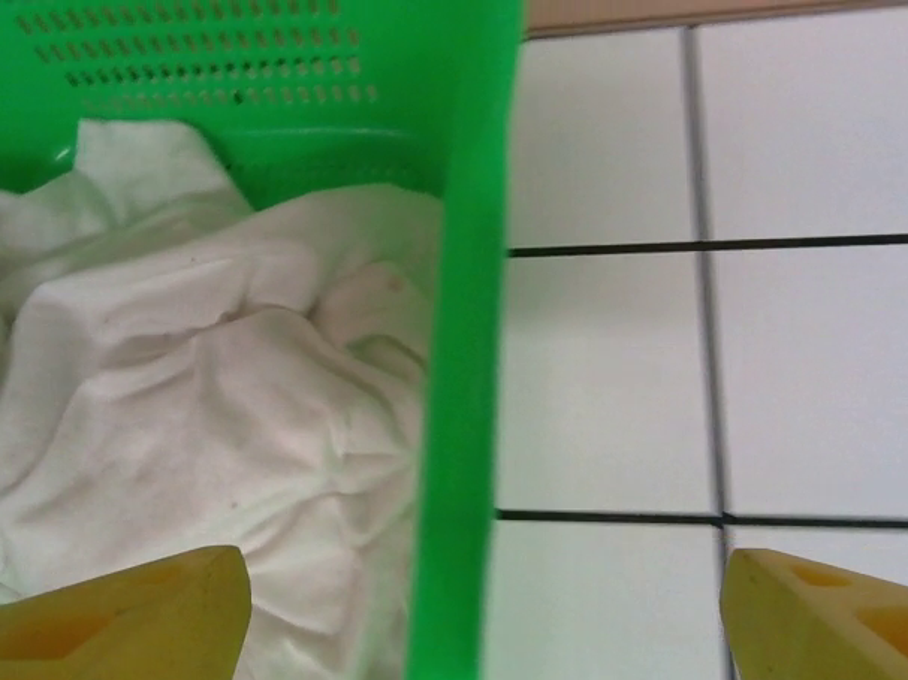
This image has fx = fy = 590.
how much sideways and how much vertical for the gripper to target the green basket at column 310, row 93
The offset is 7.0 centimetres to the left and 6.4 centimetres up.

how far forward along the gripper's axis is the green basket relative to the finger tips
Looks like 19.2 centimetres.

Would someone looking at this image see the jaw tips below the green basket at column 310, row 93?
Yes.

